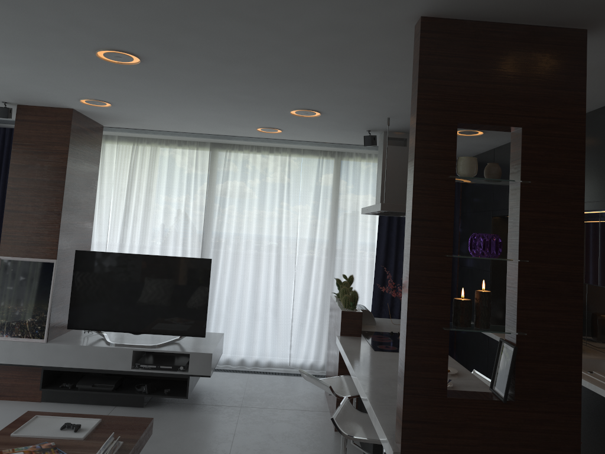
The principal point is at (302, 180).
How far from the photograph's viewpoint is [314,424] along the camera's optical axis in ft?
14.3

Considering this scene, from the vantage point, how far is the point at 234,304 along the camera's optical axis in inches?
237

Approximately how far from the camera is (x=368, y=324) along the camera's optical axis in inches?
192

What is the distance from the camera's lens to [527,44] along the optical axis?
2.24m

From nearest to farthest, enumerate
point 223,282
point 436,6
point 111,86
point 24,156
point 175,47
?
point 436,6 → point 175,47 → point 111,86 → point 24,156 → point 223,282

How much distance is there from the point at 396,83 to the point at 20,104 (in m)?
3.41

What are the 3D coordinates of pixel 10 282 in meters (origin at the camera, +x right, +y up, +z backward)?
(-2.52, -0.88, -4.51)

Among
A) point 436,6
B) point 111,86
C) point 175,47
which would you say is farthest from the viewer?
point 111,86

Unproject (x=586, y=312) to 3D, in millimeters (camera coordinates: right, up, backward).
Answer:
(2511, -1165, -4607)

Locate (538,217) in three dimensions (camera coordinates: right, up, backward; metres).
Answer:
(0.98, -0.15, -2.17)

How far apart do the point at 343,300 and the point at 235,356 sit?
2105 mm

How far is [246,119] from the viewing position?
4.64m

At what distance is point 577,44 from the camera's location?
2.25 m

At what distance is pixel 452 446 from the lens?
2075 mm

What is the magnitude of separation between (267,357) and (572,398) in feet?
14.2

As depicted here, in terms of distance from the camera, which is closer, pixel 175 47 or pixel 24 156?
pixel 175 47

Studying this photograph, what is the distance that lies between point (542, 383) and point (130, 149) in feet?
17.1

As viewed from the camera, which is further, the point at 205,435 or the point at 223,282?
the point at 223,282

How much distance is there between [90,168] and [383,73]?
3.38 metres

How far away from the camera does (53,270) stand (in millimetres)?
4536

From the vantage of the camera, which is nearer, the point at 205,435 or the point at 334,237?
the point at 205,435

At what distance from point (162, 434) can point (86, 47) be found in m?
2.86

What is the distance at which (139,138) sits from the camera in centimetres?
620
